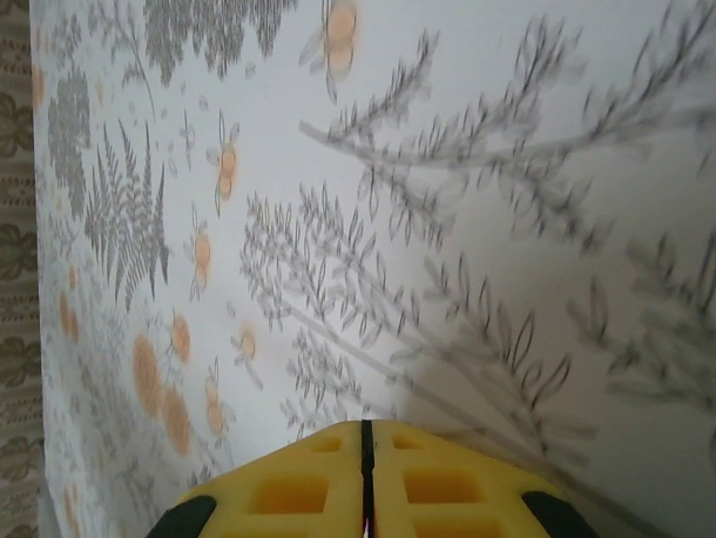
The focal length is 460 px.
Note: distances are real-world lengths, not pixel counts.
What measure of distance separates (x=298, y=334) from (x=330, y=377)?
0.63 inches

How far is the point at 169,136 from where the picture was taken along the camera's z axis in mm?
182

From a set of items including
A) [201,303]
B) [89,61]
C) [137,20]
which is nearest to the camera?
[201,303]

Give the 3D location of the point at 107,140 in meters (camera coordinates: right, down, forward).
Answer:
(-0.139, -0.071, 0.253)

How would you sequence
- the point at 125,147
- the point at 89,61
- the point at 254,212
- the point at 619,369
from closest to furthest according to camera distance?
1. the point at 619,369
2. the point at 254,212
3. the point at 125,147
4. the point at 89,61

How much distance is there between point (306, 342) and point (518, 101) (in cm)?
7.7

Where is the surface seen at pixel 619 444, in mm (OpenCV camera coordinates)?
(37, 25, 64)

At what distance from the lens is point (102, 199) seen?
268mm

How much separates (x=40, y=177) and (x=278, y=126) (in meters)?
0.43

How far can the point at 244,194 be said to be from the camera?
14.0cm

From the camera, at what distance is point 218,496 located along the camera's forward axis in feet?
0.21

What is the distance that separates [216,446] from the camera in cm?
16.9

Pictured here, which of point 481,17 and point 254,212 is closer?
point 481,17

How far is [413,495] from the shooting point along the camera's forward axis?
0.07m

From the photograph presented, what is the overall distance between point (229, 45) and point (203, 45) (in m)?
0.02

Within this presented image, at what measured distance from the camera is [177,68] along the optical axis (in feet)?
0.57

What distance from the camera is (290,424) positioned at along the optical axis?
0.13m

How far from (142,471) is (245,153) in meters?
0.20

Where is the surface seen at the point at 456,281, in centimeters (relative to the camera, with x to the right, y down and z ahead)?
(1.8, 0.2, 8.3)

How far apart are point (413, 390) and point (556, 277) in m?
0.04

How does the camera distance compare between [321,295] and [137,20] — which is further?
[137,20]

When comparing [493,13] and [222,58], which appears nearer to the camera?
[493,13]

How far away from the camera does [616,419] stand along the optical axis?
2.52 inches
